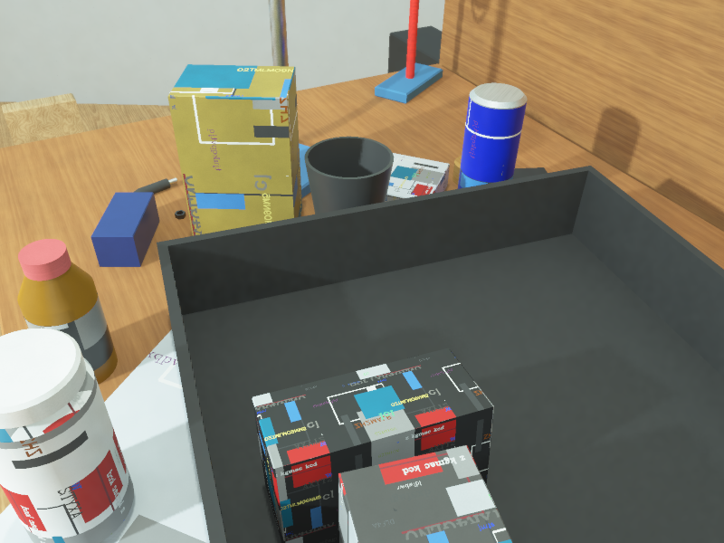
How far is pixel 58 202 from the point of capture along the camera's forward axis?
68.5 centimetres

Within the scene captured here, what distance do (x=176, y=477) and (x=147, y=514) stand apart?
2.9cm

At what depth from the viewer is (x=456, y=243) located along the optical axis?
0.60m

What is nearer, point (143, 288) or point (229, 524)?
point (229, 524)

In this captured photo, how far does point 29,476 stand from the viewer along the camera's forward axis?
1.079 ft

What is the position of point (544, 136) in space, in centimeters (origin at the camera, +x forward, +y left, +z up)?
(82.5, -23.3, 17.3)

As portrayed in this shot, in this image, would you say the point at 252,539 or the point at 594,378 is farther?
the point at 594,378

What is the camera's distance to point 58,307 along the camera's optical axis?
0.43m

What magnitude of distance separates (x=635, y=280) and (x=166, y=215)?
1.507 feet

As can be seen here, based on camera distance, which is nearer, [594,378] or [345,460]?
[345,460]

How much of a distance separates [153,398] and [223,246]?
128mm

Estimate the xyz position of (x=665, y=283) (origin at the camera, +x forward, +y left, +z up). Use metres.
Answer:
(0.537, -0.253, -0.010)

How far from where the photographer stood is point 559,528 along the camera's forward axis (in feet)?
1.30

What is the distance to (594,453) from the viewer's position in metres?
0.44

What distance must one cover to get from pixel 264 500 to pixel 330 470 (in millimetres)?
86

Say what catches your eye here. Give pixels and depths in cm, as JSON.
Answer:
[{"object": "plug", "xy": [157, 186], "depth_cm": 69.6}, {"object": "box", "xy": [126, 230], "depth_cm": 58.4}, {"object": "cup", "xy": [347, 164], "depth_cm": 62.5}, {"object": "can", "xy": [491, 134], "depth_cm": 59.4}]

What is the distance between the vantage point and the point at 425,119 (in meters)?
0.86

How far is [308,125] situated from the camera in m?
0.84
